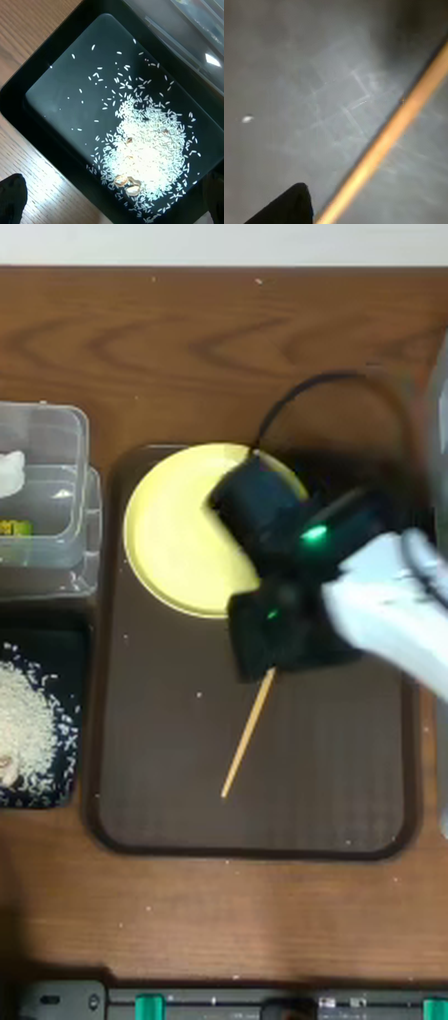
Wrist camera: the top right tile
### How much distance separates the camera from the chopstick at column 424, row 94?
Roughly 13.4 cm

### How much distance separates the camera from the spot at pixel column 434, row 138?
Roughly 14.2 cm

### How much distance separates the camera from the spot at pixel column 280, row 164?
Roughly 16.9 cm

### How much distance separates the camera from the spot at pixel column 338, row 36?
Roughly 13.4 cm

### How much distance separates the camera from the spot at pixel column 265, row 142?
Roughly 16.6 cm

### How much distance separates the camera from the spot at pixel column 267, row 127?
Roughly 16.2 cm

